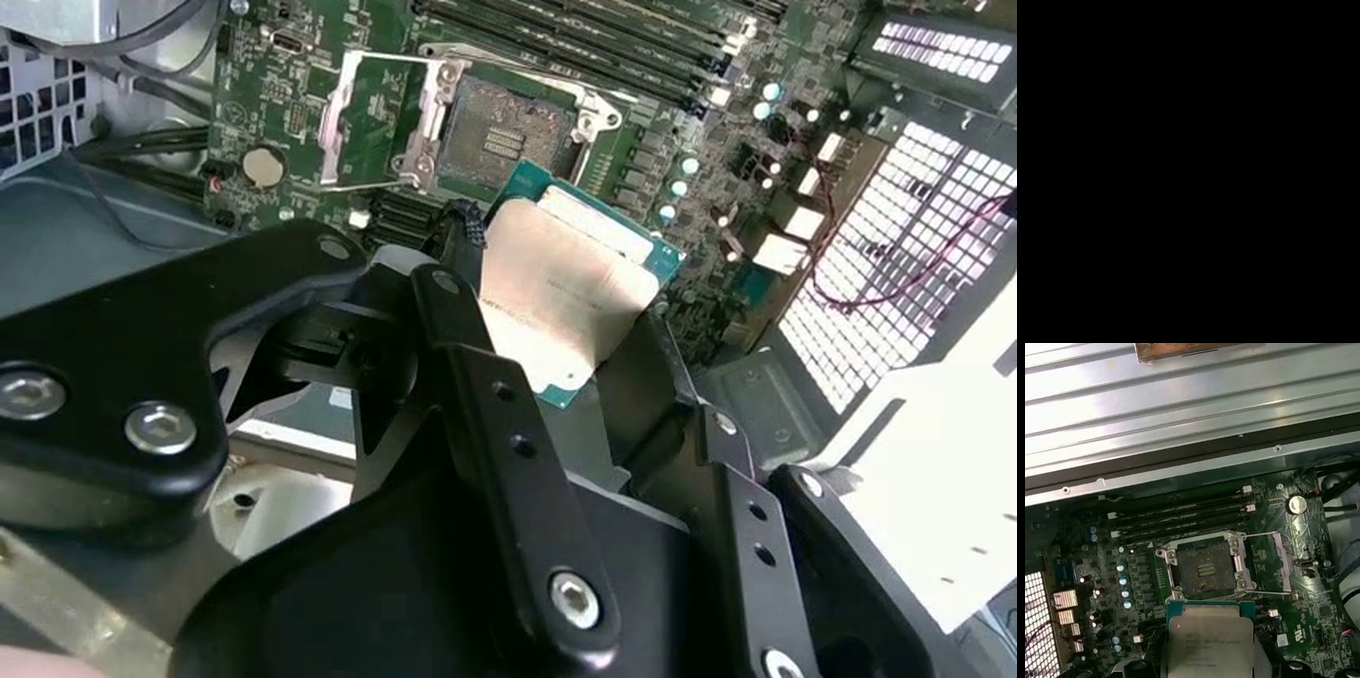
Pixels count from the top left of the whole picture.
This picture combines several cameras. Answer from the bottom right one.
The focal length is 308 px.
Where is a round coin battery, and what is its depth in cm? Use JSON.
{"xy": [1296, 504], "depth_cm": 34.1}
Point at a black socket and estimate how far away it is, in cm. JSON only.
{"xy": [1205, 570], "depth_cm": 34.2}
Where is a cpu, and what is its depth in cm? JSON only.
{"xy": [1209, 650], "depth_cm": 15.3}
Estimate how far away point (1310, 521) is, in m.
0.34
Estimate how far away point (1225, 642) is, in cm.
15.2
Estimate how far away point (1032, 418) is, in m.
0.37
